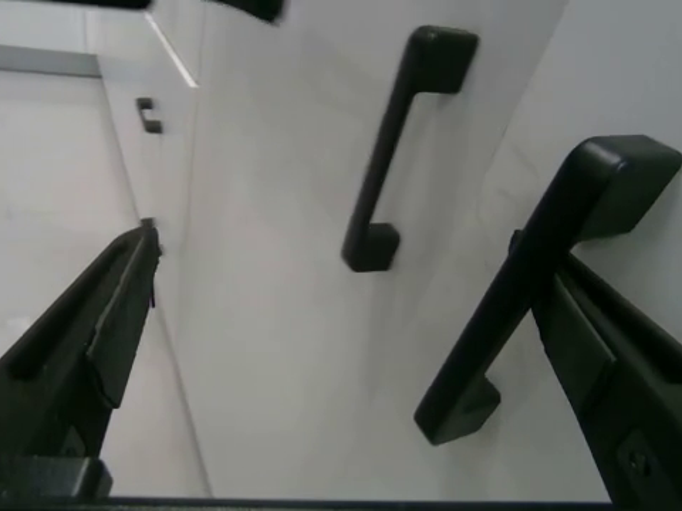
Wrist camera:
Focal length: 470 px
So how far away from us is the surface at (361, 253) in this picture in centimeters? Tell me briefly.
Close to 19.7 cm.
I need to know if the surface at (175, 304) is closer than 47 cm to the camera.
nope
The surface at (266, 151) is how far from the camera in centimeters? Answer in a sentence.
It's about 31.9 cm away.
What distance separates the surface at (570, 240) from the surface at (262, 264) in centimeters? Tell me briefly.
Best guess: 25.7 cm.
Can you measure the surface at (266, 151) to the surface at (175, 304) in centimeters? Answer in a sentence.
My estimate is 42.3 cm.
